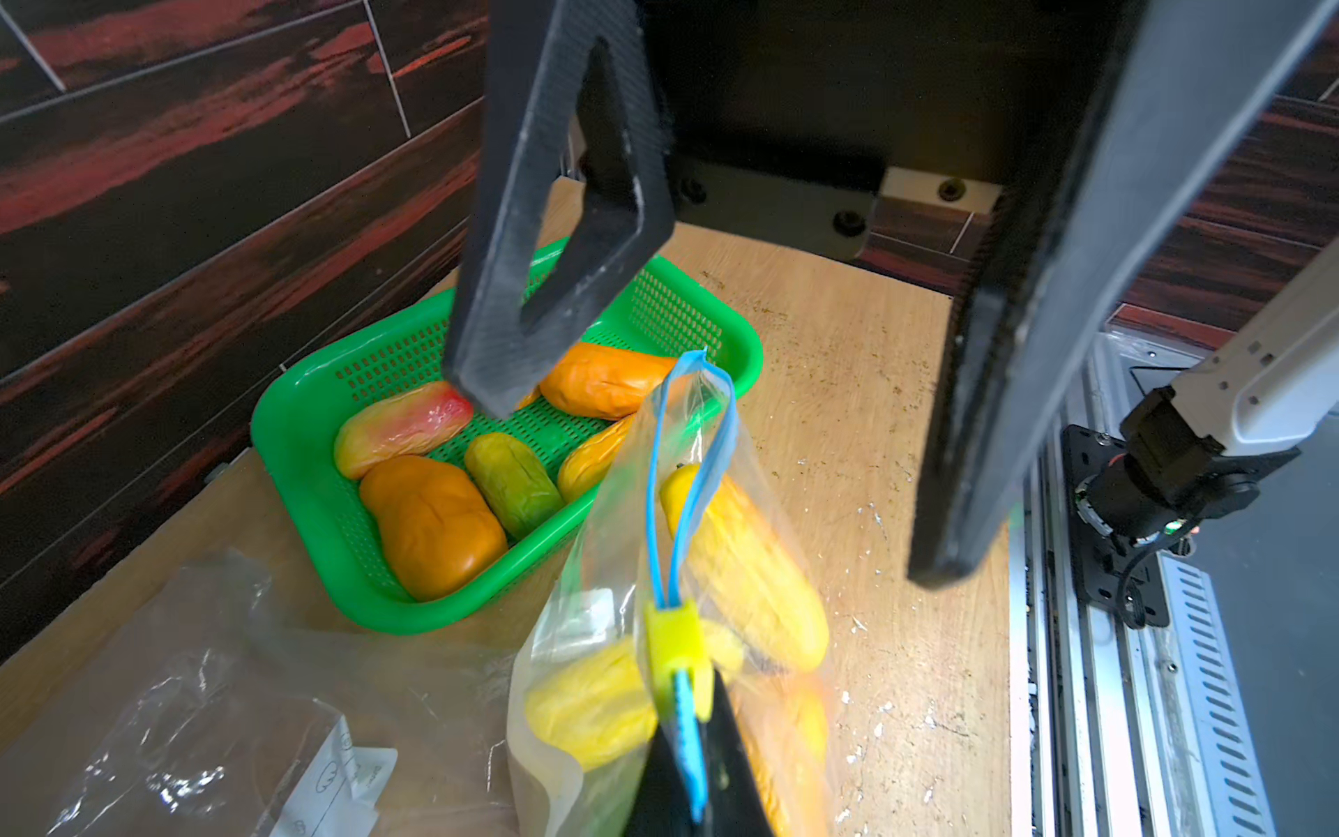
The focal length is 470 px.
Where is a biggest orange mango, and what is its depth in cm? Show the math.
Location: (602, 381)
Edge pixels: (599, 417), (612, 347)
Apparent size = sqrt((612 - 599)**2 + (417 - 347)**2) = 71 px
Physical size ~ 6.3 cm
Depth = focal length * physical size / apparent size = 470 * 6.3 / 71 = 41.7 cm
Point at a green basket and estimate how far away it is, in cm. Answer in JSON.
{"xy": [662, 318], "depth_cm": 51.1}
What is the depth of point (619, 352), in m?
0.443
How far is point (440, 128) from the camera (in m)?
0.524
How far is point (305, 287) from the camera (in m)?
0.444
